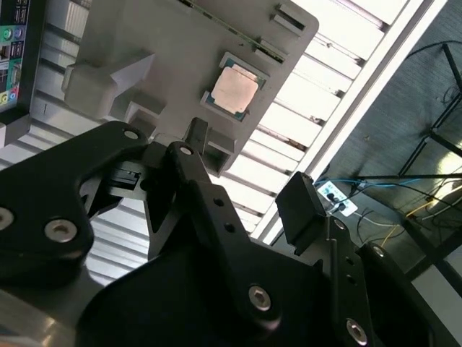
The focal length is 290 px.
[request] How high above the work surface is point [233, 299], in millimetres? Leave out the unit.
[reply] 298
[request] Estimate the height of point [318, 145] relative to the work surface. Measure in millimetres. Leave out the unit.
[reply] 0
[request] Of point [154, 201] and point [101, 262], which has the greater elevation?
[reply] point [154, 201]
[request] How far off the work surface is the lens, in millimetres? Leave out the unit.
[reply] 338
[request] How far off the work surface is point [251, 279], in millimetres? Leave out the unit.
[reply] 292
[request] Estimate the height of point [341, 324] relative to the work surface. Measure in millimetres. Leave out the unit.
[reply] 298
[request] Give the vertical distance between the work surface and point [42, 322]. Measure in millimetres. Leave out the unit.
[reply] 306
